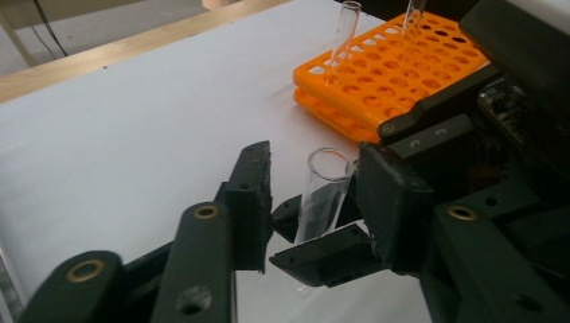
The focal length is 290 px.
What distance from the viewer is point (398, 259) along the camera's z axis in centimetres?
7.7

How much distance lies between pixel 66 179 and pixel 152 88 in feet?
0.461

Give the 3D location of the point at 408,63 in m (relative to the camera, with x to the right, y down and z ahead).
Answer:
(0.128, -0.101, 0.301)

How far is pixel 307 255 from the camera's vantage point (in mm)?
112

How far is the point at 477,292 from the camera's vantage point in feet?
0.157

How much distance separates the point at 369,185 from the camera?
91 millimetres

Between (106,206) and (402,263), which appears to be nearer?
(402,263)

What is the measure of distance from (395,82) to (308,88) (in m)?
0.086

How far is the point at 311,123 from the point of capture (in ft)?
1.013

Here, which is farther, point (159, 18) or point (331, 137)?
point (159, 18)

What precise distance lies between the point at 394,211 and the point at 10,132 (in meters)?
0.368

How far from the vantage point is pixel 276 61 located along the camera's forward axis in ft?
1.274

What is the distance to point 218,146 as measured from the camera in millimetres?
284

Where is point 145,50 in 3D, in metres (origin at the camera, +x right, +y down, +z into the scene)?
(-0.208, -0.166, 0.434)

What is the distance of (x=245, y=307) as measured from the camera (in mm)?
189

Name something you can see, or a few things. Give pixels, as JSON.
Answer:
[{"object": "glass tube", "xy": [323, 195]}]

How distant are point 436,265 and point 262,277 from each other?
15.3cm

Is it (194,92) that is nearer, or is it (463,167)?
(463,167)
